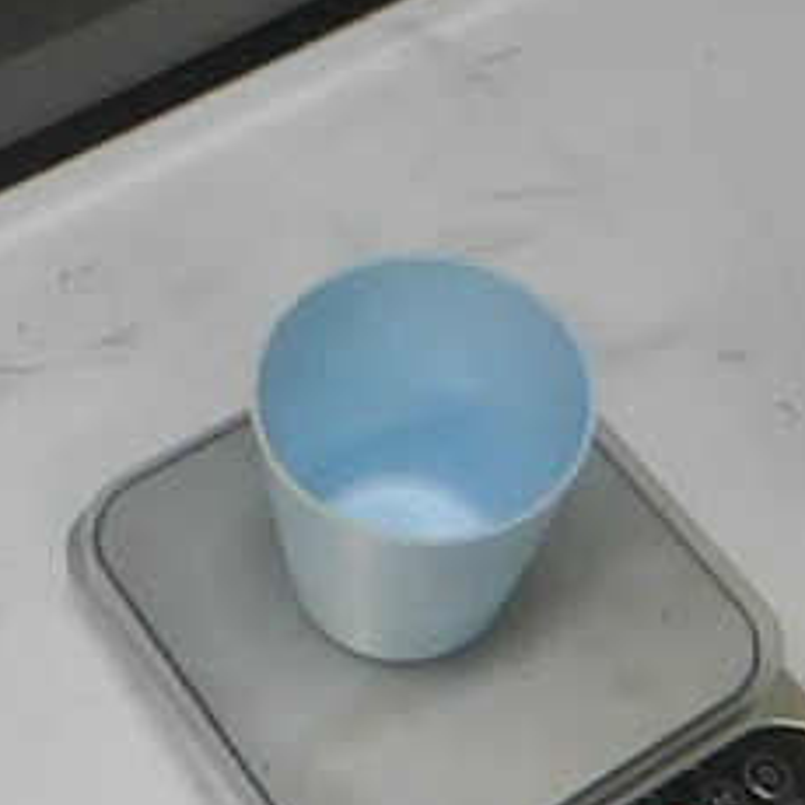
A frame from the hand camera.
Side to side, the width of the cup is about 7 centimeters.
